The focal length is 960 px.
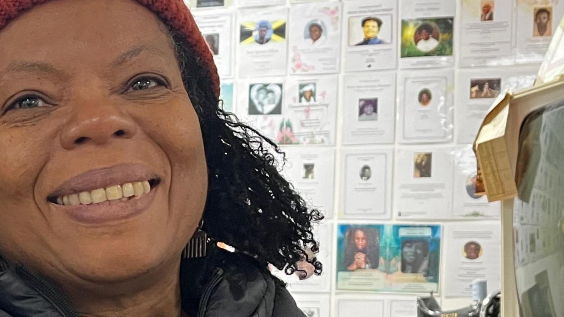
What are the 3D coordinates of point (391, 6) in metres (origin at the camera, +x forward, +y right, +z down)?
(3.48, 0.39, -0.54)

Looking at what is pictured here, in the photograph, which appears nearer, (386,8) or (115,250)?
(115,250)

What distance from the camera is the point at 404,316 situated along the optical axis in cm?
336

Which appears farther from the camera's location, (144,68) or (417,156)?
(417,156)

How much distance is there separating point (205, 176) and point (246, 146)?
183 mm

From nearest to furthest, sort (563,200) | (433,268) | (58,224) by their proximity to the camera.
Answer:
(58,224)
(563,200)
(433,268)

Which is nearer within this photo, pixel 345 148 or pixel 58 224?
pixel 58 224

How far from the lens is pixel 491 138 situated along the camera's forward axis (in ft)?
5.39

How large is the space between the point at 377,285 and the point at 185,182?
7.79ft

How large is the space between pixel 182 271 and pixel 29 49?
362 millimetres

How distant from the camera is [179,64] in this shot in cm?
120

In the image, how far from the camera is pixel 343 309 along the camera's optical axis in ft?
11.3

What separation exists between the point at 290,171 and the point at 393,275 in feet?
1.77

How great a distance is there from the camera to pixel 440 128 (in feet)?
11.2

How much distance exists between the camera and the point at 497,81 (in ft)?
11.1

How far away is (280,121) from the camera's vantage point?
3549 mm

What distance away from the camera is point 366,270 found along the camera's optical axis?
342 centimetres

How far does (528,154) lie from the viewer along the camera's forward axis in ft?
5.35

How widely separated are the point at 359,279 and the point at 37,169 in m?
2.49

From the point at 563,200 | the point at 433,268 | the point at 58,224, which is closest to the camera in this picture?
the point at 58,224

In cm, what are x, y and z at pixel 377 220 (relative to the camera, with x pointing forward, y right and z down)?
(343, 34, 22)

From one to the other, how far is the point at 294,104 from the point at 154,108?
246 centimetres

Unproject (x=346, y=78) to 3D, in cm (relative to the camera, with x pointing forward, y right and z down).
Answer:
(351, 23, -29)
